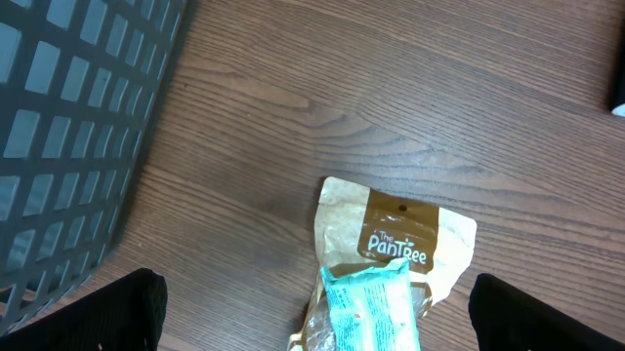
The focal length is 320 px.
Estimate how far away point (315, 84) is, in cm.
31.9
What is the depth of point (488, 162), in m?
0.314
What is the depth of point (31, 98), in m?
0.150
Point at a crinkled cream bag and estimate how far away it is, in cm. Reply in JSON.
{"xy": [376, 227], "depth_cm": 28.3}
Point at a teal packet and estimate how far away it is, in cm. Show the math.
Pixel: (369, 297)
Edges: (329, 313), (411, 304)
Size in the image = √((411 - 329)² + (313 - 304)²) = 82 px
True size ≈ 7.4 cm
Depth = focal length · true size / size in the image = 320 · 7.4 / 82 = 28.9 cm
